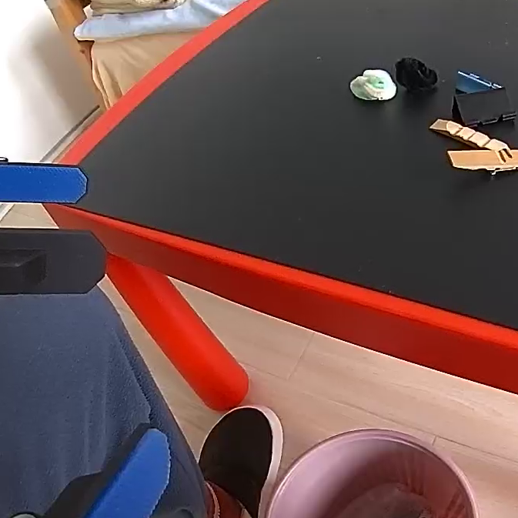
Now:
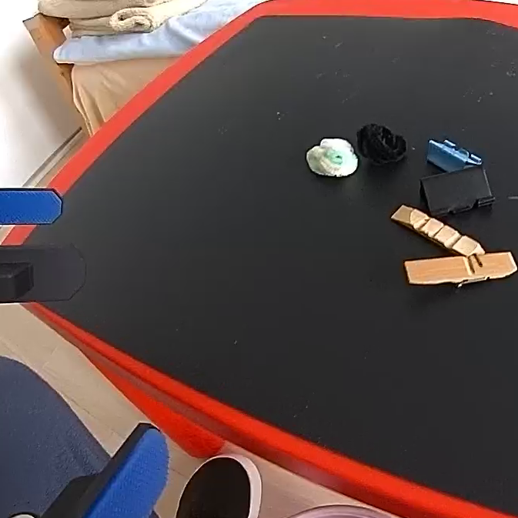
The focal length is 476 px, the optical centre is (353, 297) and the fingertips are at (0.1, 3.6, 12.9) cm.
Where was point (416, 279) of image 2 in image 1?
[457, 163]
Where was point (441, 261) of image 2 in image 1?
[477, 153]
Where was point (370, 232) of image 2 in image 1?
[410, 139]
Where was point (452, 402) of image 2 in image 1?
[496, 257]
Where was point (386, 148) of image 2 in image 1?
[422, 77]
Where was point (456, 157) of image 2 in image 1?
[482, 84]
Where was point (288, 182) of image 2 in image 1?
[330, 108]
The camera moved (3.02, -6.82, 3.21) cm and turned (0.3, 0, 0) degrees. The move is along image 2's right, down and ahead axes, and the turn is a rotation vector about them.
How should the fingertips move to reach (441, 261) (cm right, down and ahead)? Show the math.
In image 1: (477, 153)
Lens distortion: too large to triangulate
Depth by eye ≈ 24.2 cm
Right of the camera = (x - centre x) × depth / focal length = (441 - 353) × 24.2 / 476 = 4.5 cm
Down from the camera = (y - centre y) × depth / focal length = (261 - 297) × 24.2 / 476 = -1.8 cm
From the fingertips = (right, down, depth) - fingertips = (4.5, -1.8, 24.2) - (0.1, 3.6, 12.9) = (4.4, -5.4, 11.3) cm
Between the fingers? no
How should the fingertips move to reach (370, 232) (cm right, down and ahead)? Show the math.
In image 1: (410, 139)
Lens distortion: too large to triangulate
Depth by eye ≈ 27.9 cm
Right of the camera = (x - centre x) × depth / focal length = (370 - 353) × 27.9 / 476 = 1.0 cm
Down from the camera = (y - centre y) × depth / focal length = (232 - 297) × 27.9 / 476 = -3.8 cm
From the fingertips = (right, down, depth) - fingertips = (1.0, -3.8, 27.9) - (0.1, 3.6, 12.9) = (0.9, -7.4, 15.0) cm
Between the fingers? no
